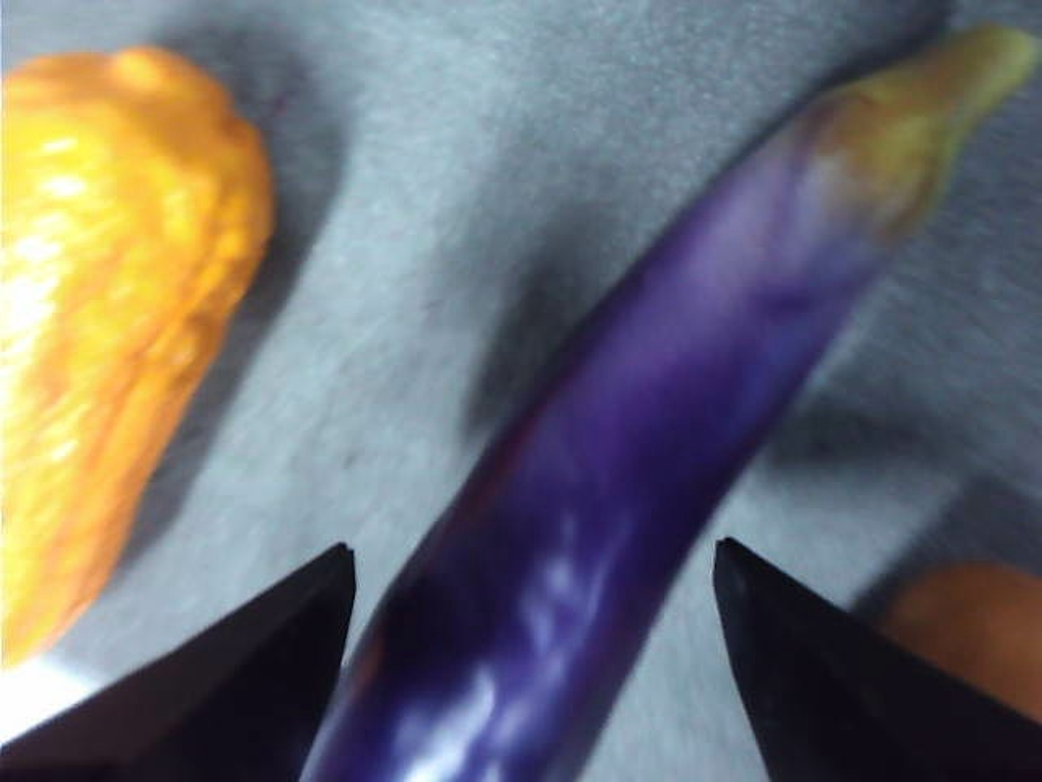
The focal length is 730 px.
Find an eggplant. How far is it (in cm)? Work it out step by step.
Position in the image: (652, 473)
Opposite edges: (569, 345), (746, 461)
Size in the image = sqrt((746 - 569)^2 + (461 - 345)^2) = 212 px
Actual size ≈ 3.7 cm
Distance = focal length * actual size / size in the image = 730 * 3.7 / 212 = 12.7 cm
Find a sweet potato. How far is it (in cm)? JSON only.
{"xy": [961, 626], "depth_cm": 12.0}
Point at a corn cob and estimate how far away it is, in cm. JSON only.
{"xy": [98, 326], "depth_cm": 12.1}
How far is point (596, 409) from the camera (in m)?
0.118
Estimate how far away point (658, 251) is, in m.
0.129
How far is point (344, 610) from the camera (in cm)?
11.5
